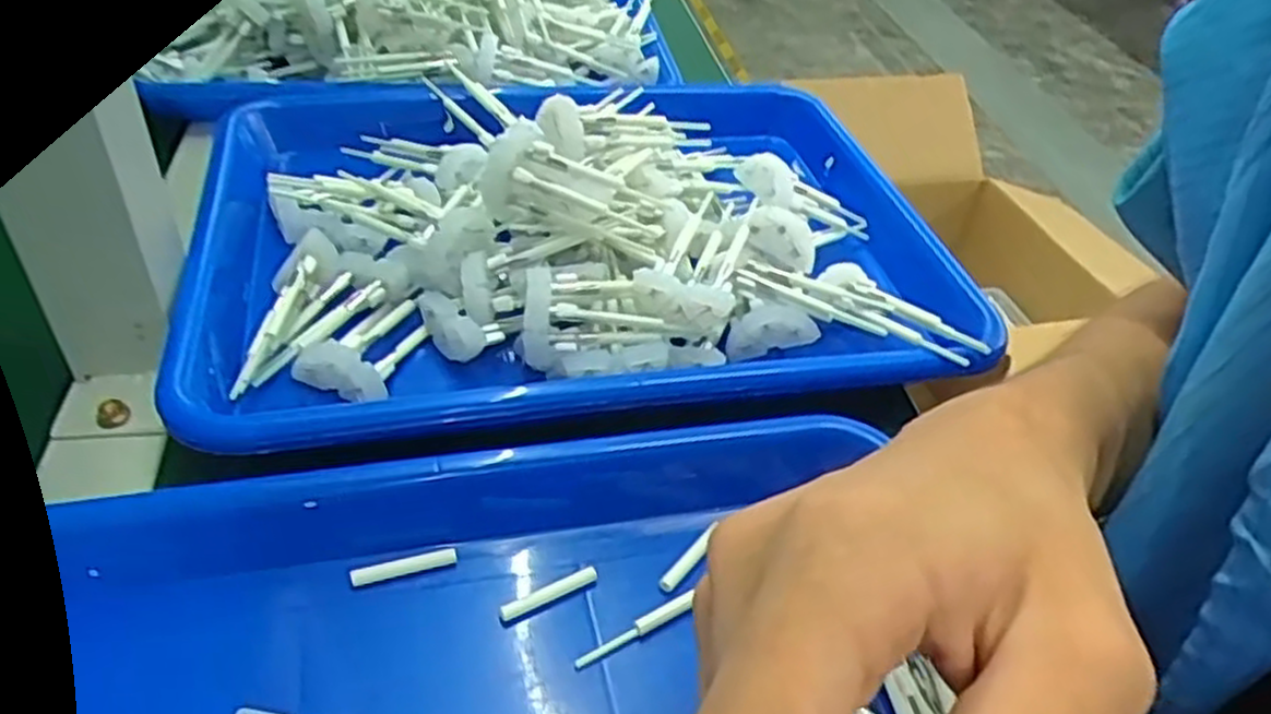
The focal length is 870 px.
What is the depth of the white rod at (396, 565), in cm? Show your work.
Edge pixels: (349, 580), (457, 554)
Actual size ≈ 3.6 cm
Size in pixels = √((457 − 349)² + (580 − 554)²) = 111 px
Depth = focal length × actual size / size in pixels = 870 × 3.6 / 111 = 28.2 cm
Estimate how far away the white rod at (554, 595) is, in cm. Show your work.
Edge pixels: (499, 619), (596, 570)
Actual size ≈ 3.5 cm
Size in pixels = √((596 − 499)² + (619 − 570)²) = 109 px
Depth = focal length × actual size / size in pixels = 870 × 3.5 / 109 = 27.9 cm
